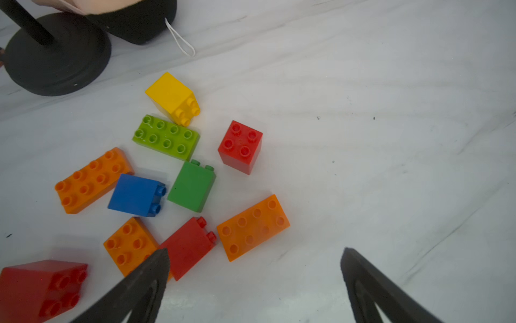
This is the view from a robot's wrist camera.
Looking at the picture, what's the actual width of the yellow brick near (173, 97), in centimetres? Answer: 3.4 centimetres
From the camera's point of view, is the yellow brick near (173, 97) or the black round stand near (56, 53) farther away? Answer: the black round stand
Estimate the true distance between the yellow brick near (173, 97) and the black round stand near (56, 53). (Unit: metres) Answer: 0.162 metres
